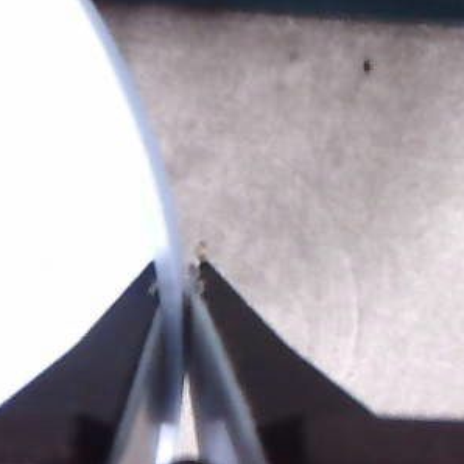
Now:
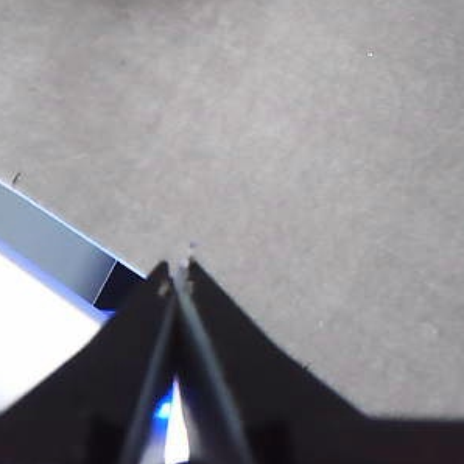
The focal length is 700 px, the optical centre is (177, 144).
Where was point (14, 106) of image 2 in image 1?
out of view
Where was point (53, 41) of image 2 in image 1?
out of view
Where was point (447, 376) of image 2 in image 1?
out of view
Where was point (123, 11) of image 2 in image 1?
out of view
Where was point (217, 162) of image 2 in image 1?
out of view
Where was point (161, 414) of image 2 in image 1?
moved
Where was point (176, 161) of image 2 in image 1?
out of view
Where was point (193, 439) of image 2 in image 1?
moved
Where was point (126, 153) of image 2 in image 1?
out of view
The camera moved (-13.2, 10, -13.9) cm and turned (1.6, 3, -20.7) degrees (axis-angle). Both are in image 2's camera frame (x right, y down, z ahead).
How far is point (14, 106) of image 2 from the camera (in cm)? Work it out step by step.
Match in image 1: out of view, so can't triangulate
Depth by eye ~ 47.2 cm
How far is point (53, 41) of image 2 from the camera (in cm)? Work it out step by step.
Match in image 1: out of view, so can't triangulate
Depth by eye ~ 46.7 cm
